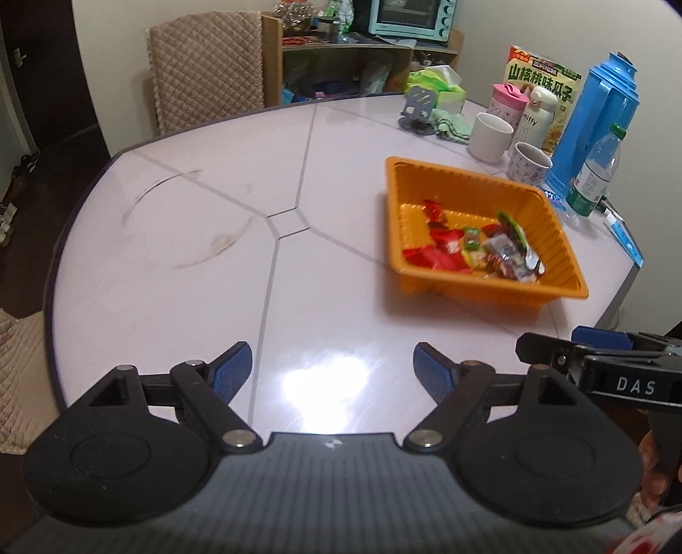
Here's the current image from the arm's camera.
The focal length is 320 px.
Distance of the surface at x=237, y=259 from the lens? Give it in cm. Round it.
39 cm.
If you stretched a string from the quilted chair @ x=205, y=64 straight to the orange plastic tray @ x=458, y=186, how long would it be? Give it in cm. Round it.
105 cm.
Where along the depth axis is the surface at x=214, y=131, counting from the camera? Give it in cm. Round it.
59 cm.
